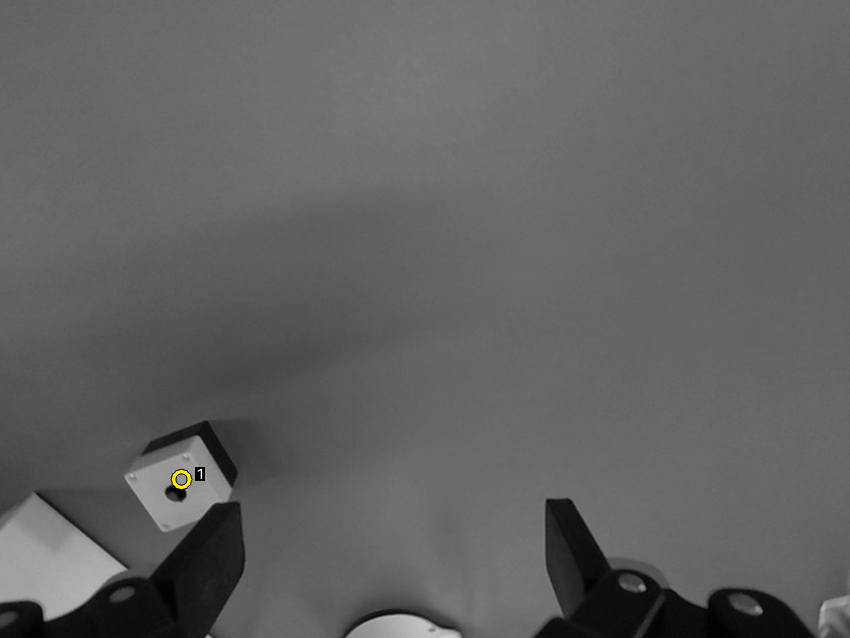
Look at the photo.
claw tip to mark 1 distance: 436 millimetres
